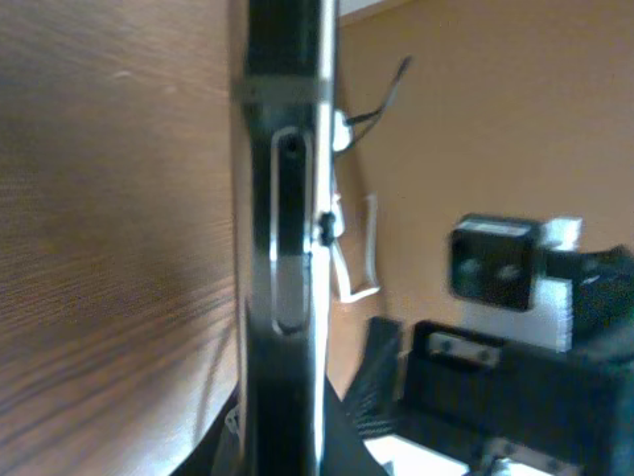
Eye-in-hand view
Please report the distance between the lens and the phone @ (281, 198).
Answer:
Approximately 5 centimetres.
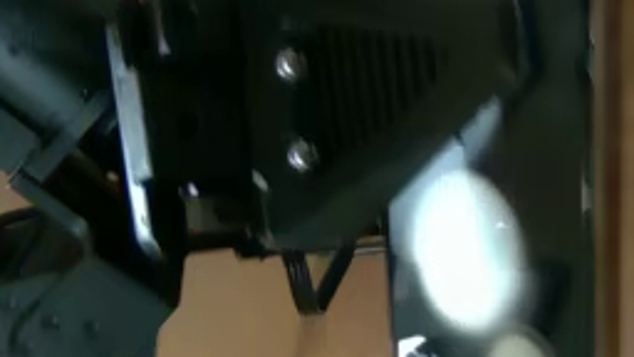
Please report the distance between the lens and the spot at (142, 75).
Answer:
Approximately 21 centimetres.
